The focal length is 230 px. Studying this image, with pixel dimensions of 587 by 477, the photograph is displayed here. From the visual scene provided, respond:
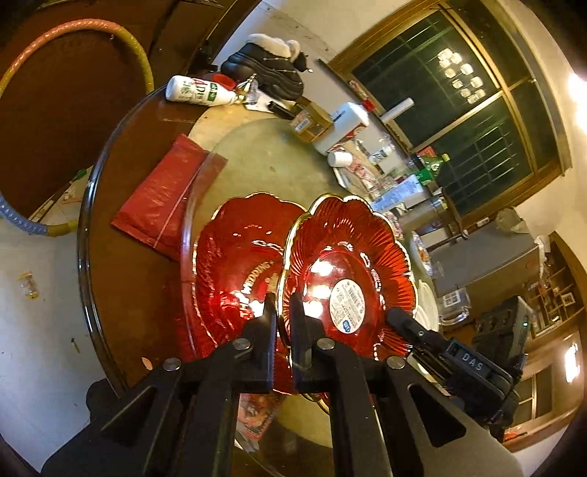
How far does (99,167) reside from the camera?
0.199m

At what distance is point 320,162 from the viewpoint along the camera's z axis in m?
0.537

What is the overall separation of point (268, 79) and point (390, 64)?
4.834 ft

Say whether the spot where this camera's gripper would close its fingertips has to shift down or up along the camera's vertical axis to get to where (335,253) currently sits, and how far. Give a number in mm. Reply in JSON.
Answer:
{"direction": "up", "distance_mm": 24}

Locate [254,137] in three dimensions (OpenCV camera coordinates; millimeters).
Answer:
(-53, -193, 392)

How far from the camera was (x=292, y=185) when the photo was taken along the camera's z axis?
0.424 meters

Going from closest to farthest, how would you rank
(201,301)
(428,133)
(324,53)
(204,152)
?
(201,301) → (204,152) → (324,53) → (428,133)

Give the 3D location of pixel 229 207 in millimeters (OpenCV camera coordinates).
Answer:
(-49, -30, 202)

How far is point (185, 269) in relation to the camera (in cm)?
20.1

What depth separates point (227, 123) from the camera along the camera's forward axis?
391 millimetres

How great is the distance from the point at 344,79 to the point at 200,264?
1727 mm

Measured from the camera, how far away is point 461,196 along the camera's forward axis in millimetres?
1663

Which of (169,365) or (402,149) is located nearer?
(169,365)

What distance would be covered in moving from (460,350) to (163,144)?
0.420 m

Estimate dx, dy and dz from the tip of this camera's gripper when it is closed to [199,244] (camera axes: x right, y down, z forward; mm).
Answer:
(-63, -32, 35)

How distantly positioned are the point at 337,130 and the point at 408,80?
5.022 ft

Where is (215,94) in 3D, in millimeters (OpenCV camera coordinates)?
(-125, -273, 346)

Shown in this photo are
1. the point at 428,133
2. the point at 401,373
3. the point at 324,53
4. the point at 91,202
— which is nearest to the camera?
the point at 401,373

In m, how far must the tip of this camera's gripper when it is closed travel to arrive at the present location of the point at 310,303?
0.038

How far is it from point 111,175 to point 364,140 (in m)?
1.763

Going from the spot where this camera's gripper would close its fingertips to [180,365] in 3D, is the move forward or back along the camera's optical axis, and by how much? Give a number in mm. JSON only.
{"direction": "back", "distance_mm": 62}

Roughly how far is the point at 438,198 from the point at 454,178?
1534mm

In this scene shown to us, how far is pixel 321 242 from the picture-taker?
0.594 ft

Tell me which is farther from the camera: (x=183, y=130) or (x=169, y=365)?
(x=183, y=130)

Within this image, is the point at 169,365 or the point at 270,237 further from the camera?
the point at 270,237

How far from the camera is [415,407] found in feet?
0.149

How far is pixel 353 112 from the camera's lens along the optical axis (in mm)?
441
